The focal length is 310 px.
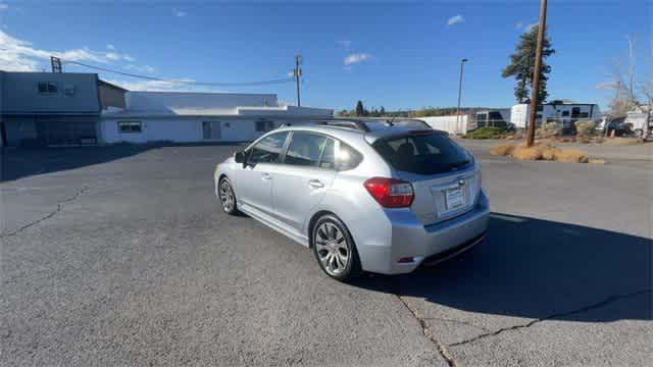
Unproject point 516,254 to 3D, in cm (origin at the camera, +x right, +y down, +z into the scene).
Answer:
(241, 90, 388)

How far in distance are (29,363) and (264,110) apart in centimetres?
3233

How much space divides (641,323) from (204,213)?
231 inches

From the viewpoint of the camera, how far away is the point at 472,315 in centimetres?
266

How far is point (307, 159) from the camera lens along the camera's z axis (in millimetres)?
3600

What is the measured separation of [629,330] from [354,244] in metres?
2.28

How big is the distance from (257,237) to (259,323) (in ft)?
6.60

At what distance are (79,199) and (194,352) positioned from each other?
6.79 metres

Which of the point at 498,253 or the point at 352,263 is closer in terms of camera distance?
the point at 352,263

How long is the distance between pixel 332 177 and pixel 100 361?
2325 millimetres

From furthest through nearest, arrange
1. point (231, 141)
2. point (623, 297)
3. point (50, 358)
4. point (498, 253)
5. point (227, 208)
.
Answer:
1. point (231, 141)
2. point (227, 208)
3. point (498, 253)
4. point (623, 297)
5. point (50, 358)

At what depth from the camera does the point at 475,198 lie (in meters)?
3.42

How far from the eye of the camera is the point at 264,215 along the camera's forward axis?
427cm

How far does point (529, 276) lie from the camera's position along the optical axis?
331 cm

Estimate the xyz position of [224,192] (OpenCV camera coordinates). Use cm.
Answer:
(-183, 16, 550)

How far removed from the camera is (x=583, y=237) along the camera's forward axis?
4473 mm

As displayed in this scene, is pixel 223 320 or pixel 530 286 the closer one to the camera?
pixel 223 320

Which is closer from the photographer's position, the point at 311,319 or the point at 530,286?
the point at 311,319

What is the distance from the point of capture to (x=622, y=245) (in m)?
4.16

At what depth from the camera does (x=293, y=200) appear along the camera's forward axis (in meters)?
3.63

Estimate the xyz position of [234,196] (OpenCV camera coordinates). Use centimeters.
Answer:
(-157, 22, 520)

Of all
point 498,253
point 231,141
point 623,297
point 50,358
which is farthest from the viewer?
point 231,141

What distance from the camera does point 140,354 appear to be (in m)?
2.20
